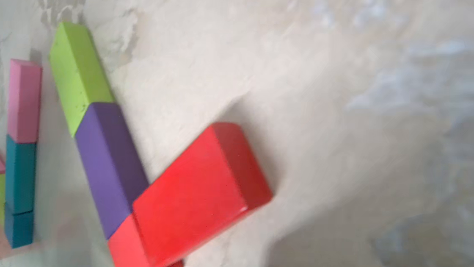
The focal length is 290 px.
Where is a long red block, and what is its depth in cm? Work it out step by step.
Location: (210, 187)
Edge pixels: (173, 162), (219, 232)
Apparent size = sqrt((219 - 173)^2 + (232 - 162)^2) = 84 px
Real size: about 3.0 cm
Depth = focal length * real size / apparent size = 290 * 3.0 / 84 = 10.4 cm
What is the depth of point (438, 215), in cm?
6.9
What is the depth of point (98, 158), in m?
0.145
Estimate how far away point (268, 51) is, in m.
0.097
